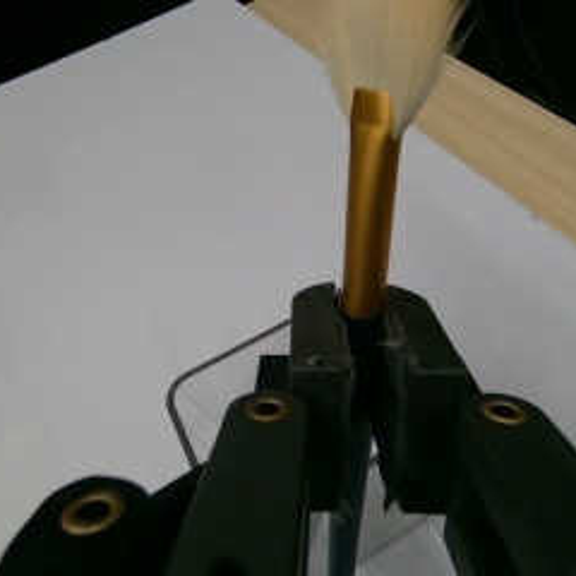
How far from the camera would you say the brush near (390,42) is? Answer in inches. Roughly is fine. approx. 3 in
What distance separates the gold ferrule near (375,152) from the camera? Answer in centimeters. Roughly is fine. approx. 8 cm
